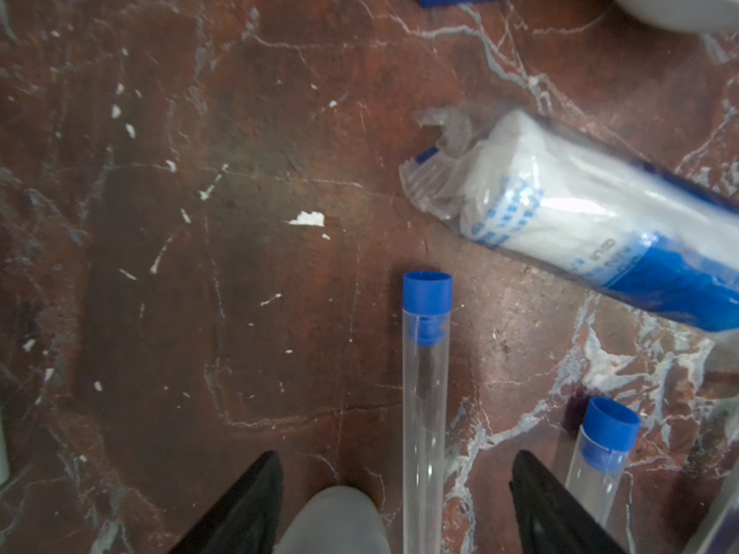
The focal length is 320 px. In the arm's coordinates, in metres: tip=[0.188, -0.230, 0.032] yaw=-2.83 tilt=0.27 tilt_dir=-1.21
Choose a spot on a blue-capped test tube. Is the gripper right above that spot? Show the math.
Blue-capped test tube: at (425, 398)
Spot straight below the gripper: (396, 417)
Error right in the image ≈ 0.010 m
Error up in the image ≈ 0.008 m
Image right, in the arm's axes = (cos(yaw), sin(yaw)) = (cos(-2.83), sin(-2.83)) = (-0.952, -0.307)
Image up, in the arm's axes = (-sin(yaw), cos(yaw)) = (0.307, -0.952)
Move = error right · image right + error up · image up = 0.010 · (-0.952, -0.307) + 0.008 · (0.307, -0.952) = (-0.007, -0.011) m
Target = tip + move = (0.188, -0.230) + (-0.007, -0.011) = (0.181, -0.241) m
Distance to move = √((-0.007)² + (-0.011)²) = 0.013 m
Lined up (within 0.02 m)? 0.013 < 0.02, so yes
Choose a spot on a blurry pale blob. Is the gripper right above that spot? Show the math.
Blurry pale blob: at (333, 527)
Spot straight below the gripper: (396, 417)
Error right in the image ≈ -0.020 m
Error up in the image ≈ -0.021 m
Image right, in the arm's axes = (cos(yaw), sin(yaw)) = (cos(-2.83), sin(-2.83)) = (-0.952, -0.307)
Image up, in the arm's axes = (-sin(yaw), cos(yaw)) = (0.307, -0.952)
Move = error right · image right + error up · image up = -0.020 · (-0.952, -0.307) + (-0.021) · (0.307, -0.952) = (0.013, 0.026) m
Target = tip + move = (0.188, -0.230) + (0.013, 0.026) = (0.201, -0.204) m
Distance to move = √(0.013² + 0.026²) = 0.029 m
Lined up (within 0.02 m)? 0.029 ≥ 0.02, so no
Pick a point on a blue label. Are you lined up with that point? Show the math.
Blue label: at (697, 286)
Spot straight below the gripper: (396, 417)
Error right in the image ≈ 0.073 m
Error up in the image ≈ 0.053 m
Image right, in the arm's axes = (cos(yaw), sin(yaw)) = (cos(-2.83), sin(-2.83)) = (-0.952, -0.307)
Image up, in the arm's axes = (-sin(yaw), cos(yaw)) = (0.307, -0.952)
Move = error right · image right + error up · image up = 0.073 · (-0.952, -0.307) + 0.053 · (0.307, -0.952) = (-0.053, -0.073) m
Target = tip + move = (0.188, -0.230) + (-0.053, -0.073) = (0.135, -0.303) m
Distance to move = √((-0.053)² + (-0.073)²) = 0.090 m
Lined up (within 0.02 m)? 0.090 ≥ 0.02, so no
